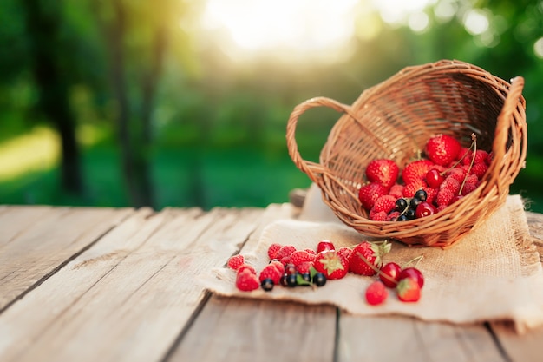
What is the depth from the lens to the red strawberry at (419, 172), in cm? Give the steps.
Edge pixels: (401, 175), (433, 166)
True size across the view ≈ 3.4 cm
Size in the image = √((433 - 401)² + (175 - 166)²) = 33 px
Focal length ≈ 760 px
Distance = focal length × true size / size in the image = 760 × 3.4 / 33 = 78.3 cm
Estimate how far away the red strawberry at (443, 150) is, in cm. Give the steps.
Edge pixels: (425, 149), (461, 149)
True size across the view ≈ 3.8 cm
Size in the image = 461 - 425 = 36 px
Distance = focal length × true size / size in the image = 760 × 3.8 / 36 = 80.2 cm
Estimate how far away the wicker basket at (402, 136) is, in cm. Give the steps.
Edge pixels: (287, 149), (527, 149)
True size across the view ≈ 25.5 cm
Size in the image = 527 - 287 = 240 px
Distance = focal length × true size / size in the image = 760 × 25.5 / 240 = 80.8 cm
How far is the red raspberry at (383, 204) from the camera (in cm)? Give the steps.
Edge pixels: (373, 205), (395, 205)
True size across the view ≈ 2.2 cm
Size in the image = 395 - 373 = 22 px
Distance = focal length × true size / size in the image = 760 × 2.2 / 22 = 76.0 cm
